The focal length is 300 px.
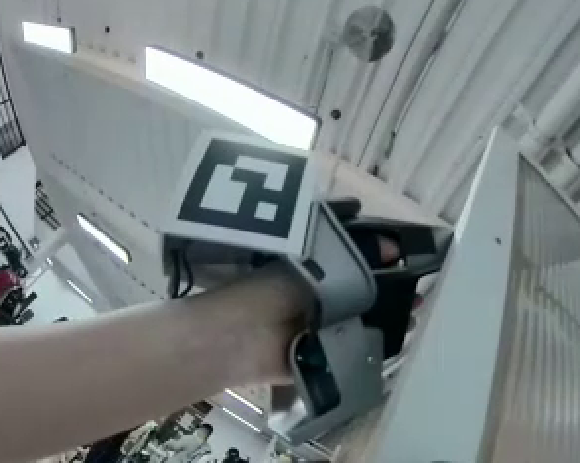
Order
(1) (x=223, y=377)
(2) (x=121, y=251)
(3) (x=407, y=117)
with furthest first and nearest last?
1. (2) (x=121, y=251)
2. (3) (x=407, y=117)
3. (1) (x=223, y=377)

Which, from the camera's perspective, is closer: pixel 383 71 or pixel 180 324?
pixel 180 324

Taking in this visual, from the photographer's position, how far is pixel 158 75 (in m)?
1.713

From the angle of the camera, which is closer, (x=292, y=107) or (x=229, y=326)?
(x=229, y=326)

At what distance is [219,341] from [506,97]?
4.920 feet

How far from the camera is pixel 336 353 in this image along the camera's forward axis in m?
0.136

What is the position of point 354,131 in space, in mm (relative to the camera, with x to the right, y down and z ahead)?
(327, -559, 1638)

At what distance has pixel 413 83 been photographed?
135.4 centimetres

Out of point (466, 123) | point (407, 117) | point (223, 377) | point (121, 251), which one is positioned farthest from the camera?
point (121, 251)

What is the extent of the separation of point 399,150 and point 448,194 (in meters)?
0.354

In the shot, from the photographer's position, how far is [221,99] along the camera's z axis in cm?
154.7

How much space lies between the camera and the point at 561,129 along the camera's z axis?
0.732 metres

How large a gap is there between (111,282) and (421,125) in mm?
6673

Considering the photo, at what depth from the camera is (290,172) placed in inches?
6.06

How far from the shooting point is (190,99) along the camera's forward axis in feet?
5.480

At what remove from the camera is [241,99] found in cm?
147.8

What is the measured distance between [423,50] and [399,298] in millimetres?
1460

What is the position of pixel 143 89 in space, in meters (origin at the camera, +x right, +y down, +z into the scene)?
(-1.024, -0.987, 2.074)

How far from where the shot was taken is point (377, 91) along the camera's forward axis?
1453 millimetres

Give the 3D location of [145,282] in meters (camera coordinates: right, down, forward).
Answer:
(-2.520, 0.776, 5.168)

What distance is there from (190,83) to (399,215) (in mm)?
1302

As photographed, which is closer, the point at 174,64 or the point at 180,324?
the point at 180,324

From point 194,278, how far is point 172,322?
0.132 feet
